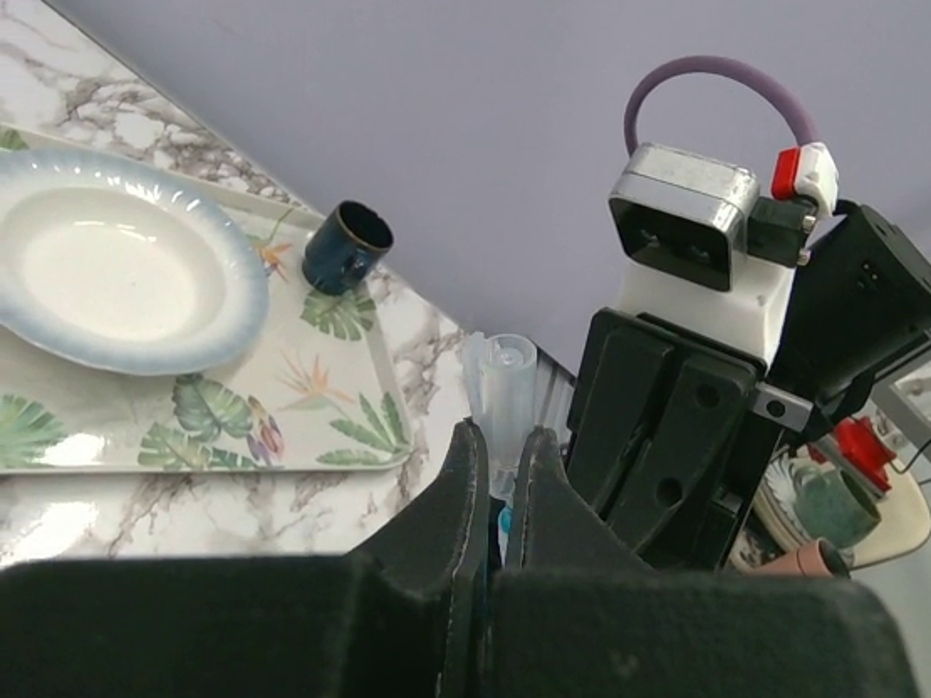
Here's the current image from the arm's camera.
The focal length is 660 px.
<question>I'd like the real length of the dark cup seen at 348,245, please.</question>
<answer>Approx. 95 mm</answer>
<question>Looking at the dark cup seen at 348,245, how wide is it?</question>
<answer>Approx. 60 mm</answer>
<question>What's nearer the camera in this picture, the white plate seen at 128,276 or the dark cup seen at 348,245?</question>
<answer>The white plate</answer>
<question>In the actual world, the dark cup seen at 348,245 is how far from the white plate seen at 128,276?</question>
<answer>Approx. 183 mm</answer>
